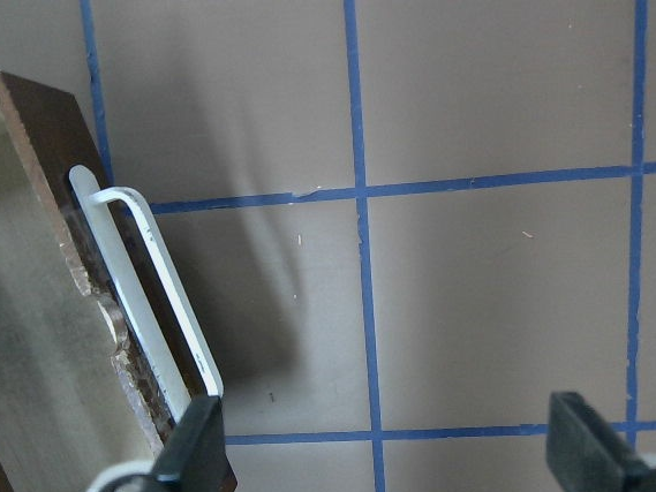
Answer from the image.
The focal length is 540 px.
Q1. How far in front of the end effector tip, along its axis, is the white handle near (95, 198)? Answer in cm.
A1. 19.7 cm

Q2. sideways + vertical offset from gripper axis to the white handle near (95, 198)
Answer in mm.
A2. left by 177 mm, up by 47 mm

